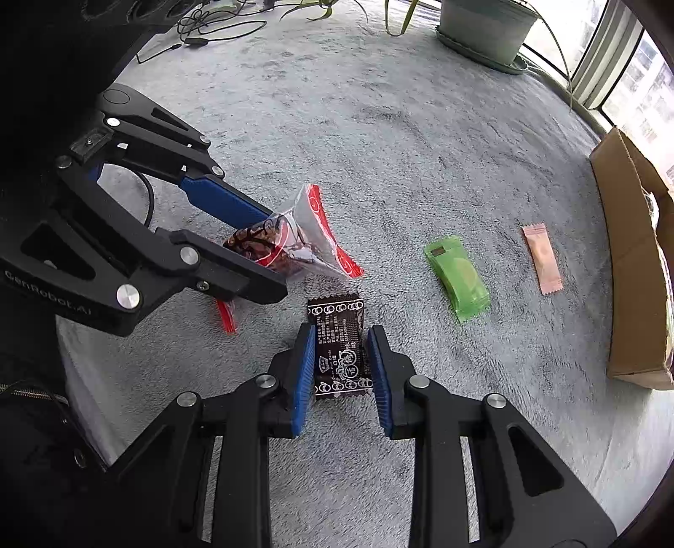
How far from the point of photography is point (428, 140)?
0.17 m

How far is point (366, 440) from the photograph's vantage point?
10.8 centimetres

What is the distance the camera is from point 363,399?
0.376 feet

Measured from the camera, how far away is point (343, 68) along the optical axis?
0.683 feet

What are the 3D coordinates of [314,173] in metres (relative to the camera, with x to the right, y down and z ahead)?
(-0.016, -0.060, 0.160)

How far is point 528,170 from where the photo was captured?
16.3 centimetres

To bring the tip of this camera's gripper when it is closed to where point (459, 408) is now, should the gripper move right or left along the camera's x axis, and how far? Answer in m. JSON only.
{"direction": "right", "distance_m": 0.037}

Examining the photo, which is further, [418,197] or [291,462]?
[418,197]

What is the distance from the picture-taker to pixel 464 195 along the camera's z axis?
15.3 cm

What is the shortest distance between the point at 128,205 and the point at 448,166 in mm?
250

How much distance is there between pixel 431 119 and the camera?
0.587 feet

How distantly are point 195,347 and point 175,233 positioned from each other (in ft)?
0.25

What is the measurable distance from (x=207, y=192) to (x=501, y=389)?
0.605 ft

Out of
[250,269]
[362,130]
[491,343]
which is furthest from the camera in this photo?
[362,130]

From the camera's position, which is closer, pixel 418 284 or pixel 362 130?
pixel 418 284

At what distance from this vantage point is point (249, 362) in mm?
122

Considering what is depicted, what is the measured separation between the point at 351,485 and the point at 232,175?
0.20 metres

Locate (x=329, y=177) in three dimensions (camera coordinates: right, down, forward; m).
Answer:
(-0.006, -0.057, 0.158)

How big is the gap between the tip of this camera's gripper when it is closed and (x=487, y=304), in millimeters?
85

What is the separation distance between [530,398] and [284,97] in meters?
0.29

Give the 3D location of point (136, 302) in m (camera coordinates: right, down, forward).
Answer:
(-0.053, 0.010, 0.053)

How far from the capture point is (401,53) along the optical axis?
22.5 cm

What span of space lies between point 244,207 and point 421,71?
0.795ft

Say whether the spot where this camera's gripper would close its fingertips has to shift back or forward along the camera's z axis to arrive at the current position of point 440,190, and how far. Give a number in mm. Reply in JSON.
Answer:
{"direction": "forward", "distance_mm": 25}

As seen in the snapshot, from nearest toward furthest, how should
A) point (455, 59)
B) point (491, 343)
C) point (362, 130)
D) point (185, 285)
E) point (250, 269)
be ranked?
point (185, 285) < point (250, 269) < point (491, 343) < point (362, 130) < point (455, 59)

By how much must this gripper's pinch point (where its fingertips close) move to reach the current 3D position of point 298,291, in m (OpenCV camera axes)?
(-0.022, -0.023, 0.005)

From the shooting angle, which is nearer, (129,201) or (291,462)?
(291,462)
